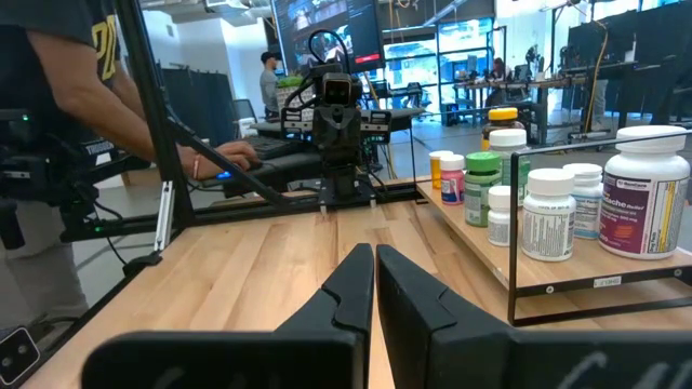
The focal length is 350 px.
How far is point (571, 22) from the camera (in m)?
3.95
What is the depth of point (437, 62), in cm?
472.6
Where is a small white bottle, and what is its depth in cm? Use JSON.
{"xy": [498, 192], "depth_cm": 41.4}
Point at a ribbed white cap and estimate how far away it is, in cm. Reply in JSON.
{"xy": [551, 182], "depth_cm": 35.8}
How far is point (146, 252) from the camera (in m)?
0.67
